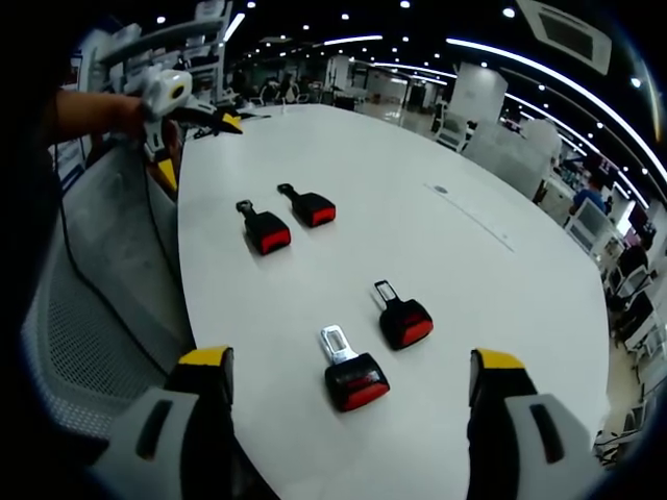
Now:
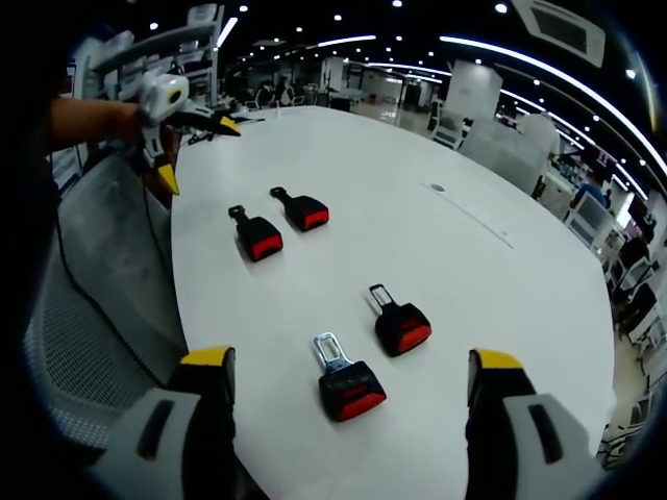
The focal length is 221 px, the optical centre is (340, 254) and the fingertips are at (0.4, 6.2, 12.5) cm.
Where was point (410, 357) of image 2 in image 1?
[413, 351]
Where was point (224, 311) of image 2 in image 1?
[231, 304]
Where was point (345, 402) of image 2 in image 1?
[350, 392]
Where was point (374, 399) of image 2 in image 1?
[378, 390]
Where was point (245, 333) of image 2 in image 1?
[251, 327]
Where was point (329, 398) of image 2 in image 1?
[335, 388]
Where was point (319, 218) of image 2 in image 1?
[326, 215]
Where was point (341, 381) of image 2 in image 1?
[346, 372]
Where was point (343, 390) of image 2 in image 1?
[348, 381]
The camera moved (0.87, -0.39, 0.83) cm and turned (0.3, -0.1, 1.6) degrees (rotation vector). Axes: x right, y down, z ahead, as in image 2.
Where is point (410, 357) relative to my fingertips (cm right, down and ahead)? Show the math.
Same point in image 1: (413, 351)
Lens distortion: too large to triangulate
Estimated depth ≈ 21.3 cm
Right of the camera ≈ 7.6 cm
Down from the camera ≈ 11.3 cm
Offset = (right, down, depth) - fingertips = (7.6, 11.3, 21.3) - (0.4, 6.2, 12.5) = (7.2, 5.1, 8.8) cm
Between the fingers? no
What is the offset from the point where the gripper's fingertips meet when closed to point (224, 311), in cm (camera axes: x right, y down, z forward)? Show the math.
Same point in image 1: (231, 304)
Lens distortion: too large to triangulate
Estimated depth ≈ 22.8 cm
Right of the camera ≈ -13.6 cm
Down from the camera ≈ 6.8 cm
Offset = (right, down, depth) - fingertips = (-13.6, 6.8, 22.8) - (0.4, 6.2, 12.5) = (-14.0, 0.6, 10.3) cm
Between the fingers? no
